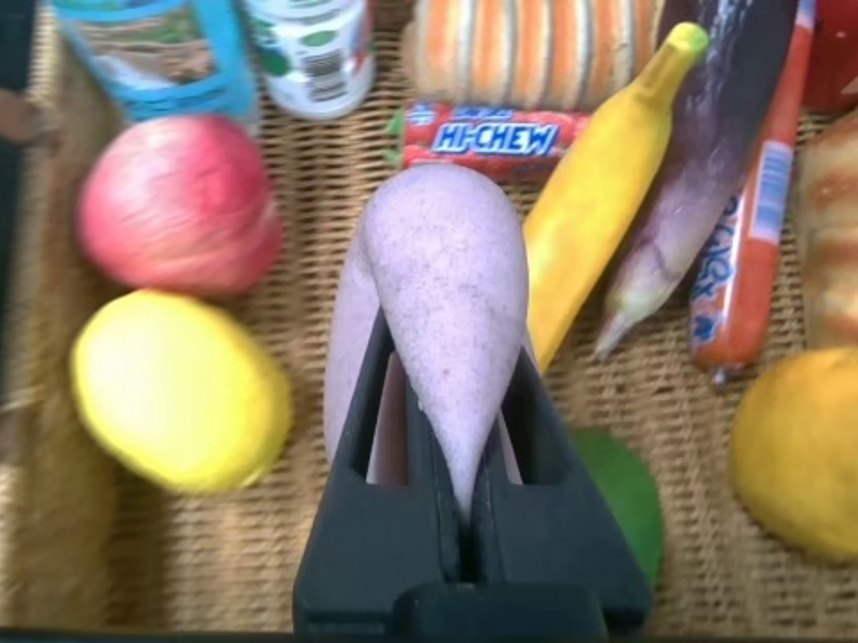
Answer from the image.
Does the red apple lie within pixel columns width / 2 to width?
No
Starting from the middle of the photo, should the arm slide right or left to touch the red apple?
Left
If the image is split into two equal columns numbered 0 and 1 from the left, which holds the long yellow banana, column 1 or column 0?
Column 1
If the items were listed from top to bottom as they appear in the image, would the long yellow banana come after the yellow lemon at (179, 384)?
No
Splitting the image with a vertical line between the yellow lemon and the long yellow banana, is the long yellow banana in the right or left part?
Right
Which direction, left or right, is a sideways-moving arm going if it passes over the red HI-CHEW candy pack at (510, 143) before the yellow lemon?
Left
